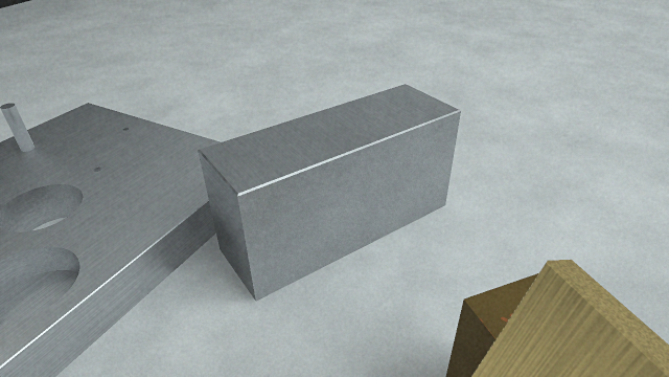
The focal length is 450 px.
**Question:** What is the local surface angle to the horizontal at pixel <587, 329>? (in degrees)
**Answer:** 72 deg.

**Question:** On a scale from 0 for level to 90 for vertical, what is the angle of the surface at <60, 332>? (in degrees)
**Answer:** 90 deg.

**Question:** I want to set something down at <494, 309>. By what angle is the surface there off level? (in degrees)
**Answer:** 0 deg.

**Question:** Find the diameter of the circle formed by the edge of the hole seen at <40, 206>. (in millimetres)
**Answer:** 46 millimetres.

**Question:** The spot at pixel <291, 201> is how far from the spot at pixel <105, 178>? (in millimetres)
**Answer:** 146 millimetres.

